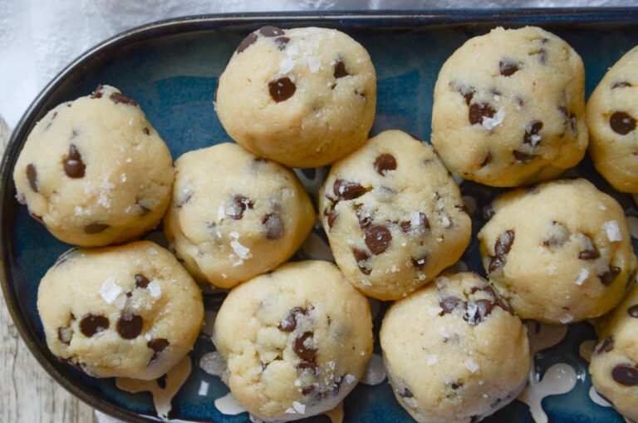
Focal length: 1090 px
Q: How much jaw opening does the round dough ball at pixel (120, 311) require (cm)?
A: ~3.8 cm.
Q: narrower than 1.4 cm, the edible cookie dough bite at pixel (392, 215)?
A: No.
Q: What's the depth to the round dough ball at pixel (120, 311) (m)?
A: ~0.246 m.
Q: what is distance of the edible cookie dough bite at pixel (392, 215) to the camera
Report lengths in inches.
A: ~9.7 in.
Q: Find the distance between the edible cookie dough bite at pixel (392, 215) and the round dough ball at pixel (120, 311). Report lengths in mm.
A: ~65 mm.
